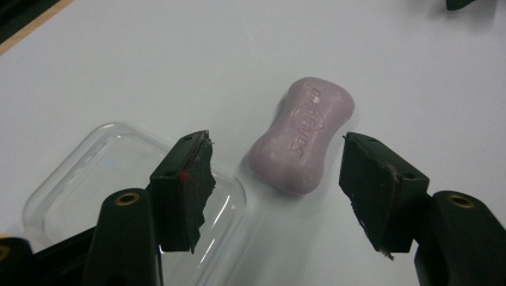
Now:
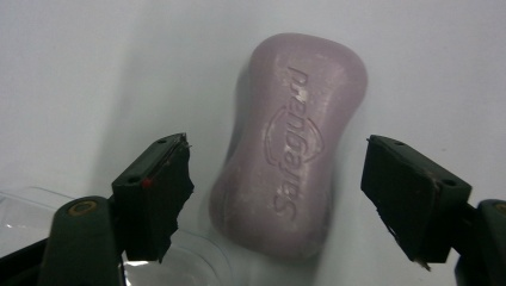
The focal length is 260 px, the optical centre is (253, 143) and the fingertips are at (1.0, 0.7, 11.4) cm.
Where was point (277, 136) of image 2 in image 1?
[299, 115]
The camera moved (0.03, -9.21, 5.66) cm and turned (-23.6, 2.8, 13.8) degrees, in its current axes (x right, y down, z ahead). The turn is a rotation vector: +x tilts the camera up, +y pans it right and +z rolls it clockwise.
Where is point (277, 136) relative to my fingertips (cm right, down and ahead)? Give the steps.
In image 1: (299, 115)
Lens distortion: small
Corrected for the turn = (299, 115) rotated by (23.6, -2.8, -13.8) degrees = (269, -15)
Disparity in y = -15 - 136 = -151 px
Pixels from centre = -15 - 143 = -158 px
Depth = (focal length * move down - pixels from centre * move ahead) / disparity = (260 * (-9.21) - (-158) * 5.66) / (-151) = (-2394.6 - (-894.28)) / (-151) = -1500.32 / (-151) = 9.9 cm
Right of the camera = (x - centre x) * depth / focal length = (277 - 253) * 9.9 / 260 = 0.9 cm
Down from the camera = (y - centre y) * depth / focal length = (136 - 143) * 9.9 / 260 = -0.3 cm
Offset = (right, down, depth) - fingertips = (0.9, -0.3, 9.9) - (1.0, 0.7, 11.4) = (-0.1, -1.0, -1.5) cm
Between the fingers? maybe
